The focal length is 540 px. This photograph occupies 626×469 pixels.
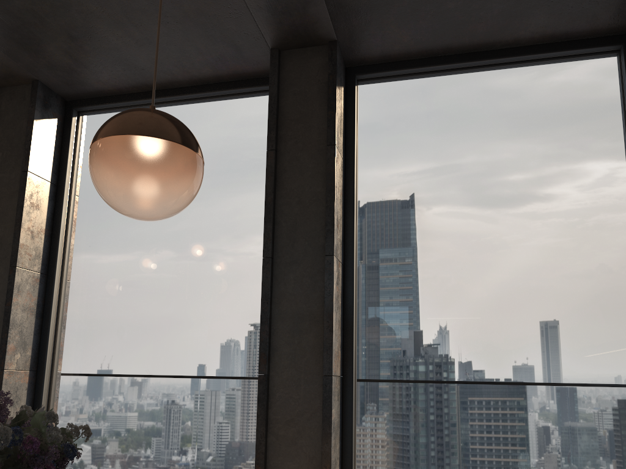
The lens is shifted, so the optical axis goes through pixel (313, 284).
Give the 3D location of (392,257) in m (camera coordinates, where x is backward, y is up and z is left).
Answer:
(-2.95, 0.15, -0.44)

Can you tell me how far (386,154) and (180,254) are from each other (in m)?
1.36

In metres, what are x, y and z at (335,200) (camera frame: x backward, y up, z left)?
(-2.78, 0.43, -0.12)

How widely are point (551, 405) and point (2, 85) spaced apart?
377cm

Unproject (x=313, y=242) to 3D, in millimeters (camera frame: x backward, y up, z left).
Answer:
(-2795, 214, -2)

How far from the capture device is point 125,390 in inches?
126

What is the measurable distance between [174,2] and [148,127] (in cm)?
196

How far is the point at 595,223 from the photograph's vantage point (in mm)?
2736

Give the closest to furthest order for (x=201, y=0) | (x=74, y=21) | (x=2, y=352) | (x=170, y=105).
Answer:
(x=201, y=0)
(x=74, y=21)
(x=2, y=352)
(x=170, y=105)

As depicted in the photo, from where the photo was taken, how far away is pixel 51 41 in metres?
3.00

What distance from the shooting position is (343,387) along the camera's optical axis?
2853mm

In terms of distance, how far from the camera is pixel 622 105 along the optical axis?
2.81 metres

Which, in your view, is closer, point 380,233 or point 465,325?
point 465,325

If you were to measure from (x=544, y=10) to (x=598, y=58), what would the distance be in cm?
45

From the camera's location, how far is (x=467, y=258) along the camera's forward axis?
9.37 ft

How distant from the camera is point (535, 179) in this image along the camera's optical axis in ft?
9.34

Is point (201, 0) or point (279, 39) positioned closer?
point (201, 0)

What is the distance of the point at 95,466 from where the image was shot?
3.16m

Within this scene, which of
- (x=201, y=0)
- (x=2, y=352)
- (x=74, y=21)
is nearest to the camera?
(x=201, y=0)

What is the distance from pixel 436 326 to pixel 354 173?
97 cm

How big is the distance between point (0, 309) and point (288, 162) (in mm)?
1915

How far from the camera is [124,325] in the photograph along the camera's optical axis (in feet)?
10.8

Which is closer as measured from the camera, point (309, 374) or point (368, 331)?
point (309, 374)
